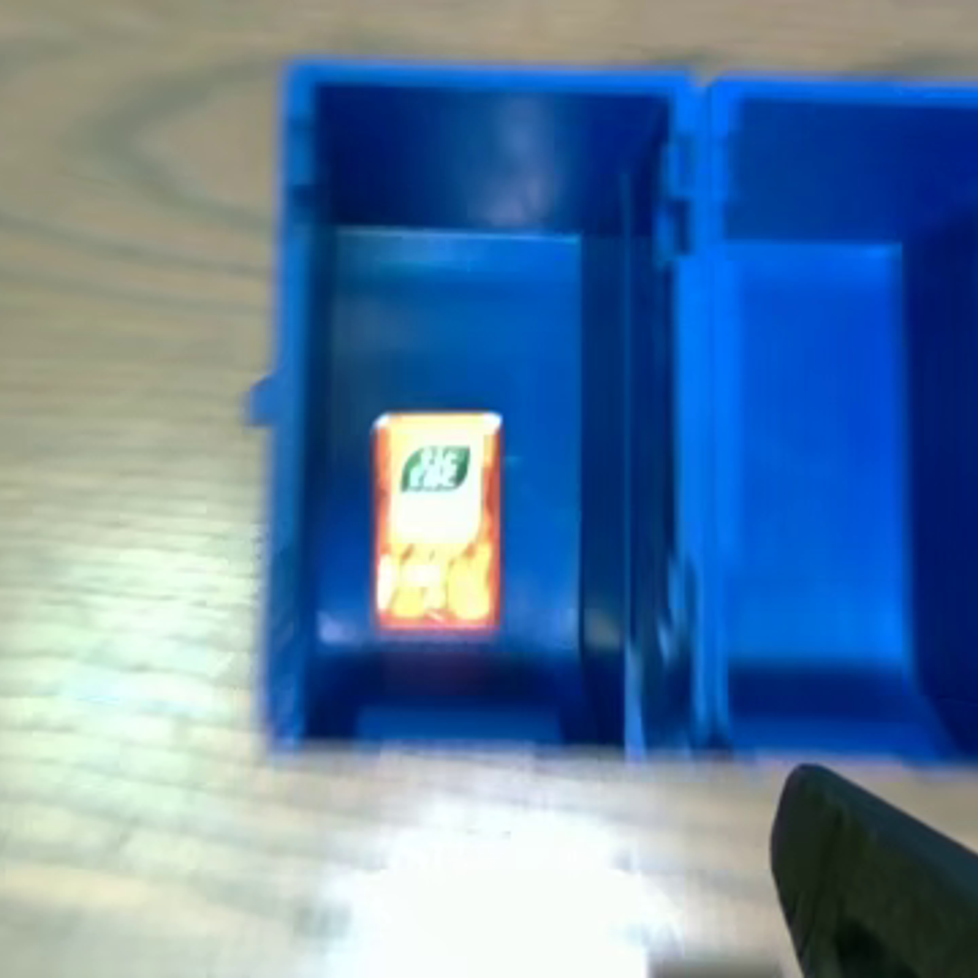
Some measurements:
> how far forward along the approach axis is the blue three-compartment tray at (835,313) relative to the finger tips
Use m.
0.214 m.
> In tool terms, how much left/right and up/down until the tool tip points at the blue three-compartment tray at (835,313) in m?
0.137 m right, 0.000 m up.
